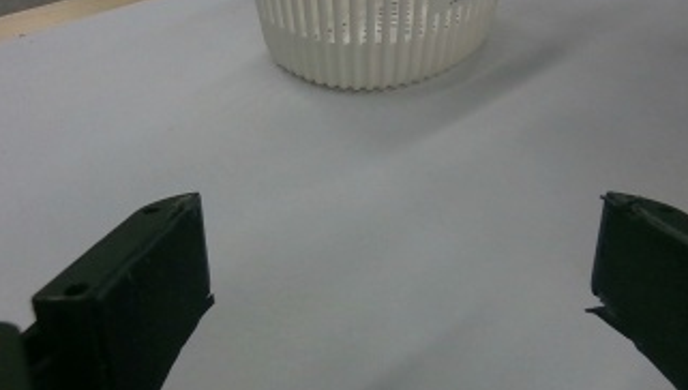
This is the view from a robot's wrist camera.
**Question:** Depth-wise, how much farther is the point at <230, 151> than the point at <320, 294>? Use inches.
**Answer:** 2.3

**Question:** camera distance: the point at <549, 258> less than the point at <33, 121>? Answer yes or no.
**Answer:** Yes

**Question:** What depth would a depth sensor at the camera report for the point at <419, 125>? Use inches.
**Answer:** 9.8

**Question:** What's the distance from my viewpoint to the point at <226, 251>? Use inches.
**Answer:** 7.7

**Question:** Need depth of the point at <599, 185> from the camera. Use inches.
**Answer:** 8.4

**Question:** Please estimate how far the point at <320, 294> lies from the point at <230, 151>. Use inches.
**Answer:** 3.8

